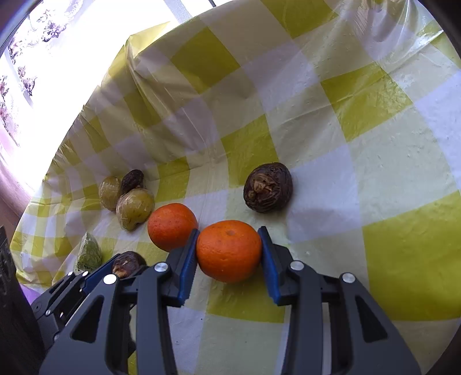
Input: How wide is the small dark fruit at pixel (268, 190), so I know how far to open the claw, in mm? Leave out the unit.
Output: 37
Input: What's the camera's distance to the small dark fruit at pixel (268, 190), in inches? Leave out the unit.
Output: 4.9
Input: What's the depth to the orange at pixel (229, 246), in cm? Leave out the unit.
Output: 9.2
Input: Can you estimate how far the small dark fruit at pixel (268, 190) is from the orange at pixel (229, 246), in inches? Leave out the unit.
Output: 2.0
